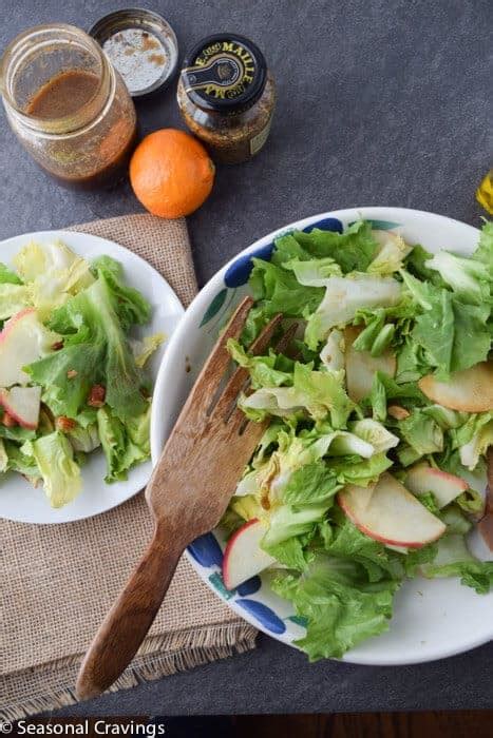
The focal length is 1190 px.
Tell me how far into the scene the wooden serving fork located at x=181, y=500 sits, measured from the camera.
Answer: 75.9 centimetres.
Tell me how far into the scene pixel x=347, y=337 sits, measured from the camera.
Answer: 77.7 centimetres.
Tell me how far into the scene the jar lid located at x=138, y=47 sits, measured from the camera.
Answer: 92.6 centimetres.
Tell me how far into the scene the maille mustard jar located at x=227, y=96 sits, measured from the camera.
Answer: 84.7 centimetres.
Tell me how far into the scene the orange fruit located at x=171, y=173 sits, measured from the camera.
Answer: 86.5 centimetres.
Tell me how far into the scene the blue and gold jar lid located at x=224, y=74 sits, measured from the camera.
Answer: 85.3 centimetres.
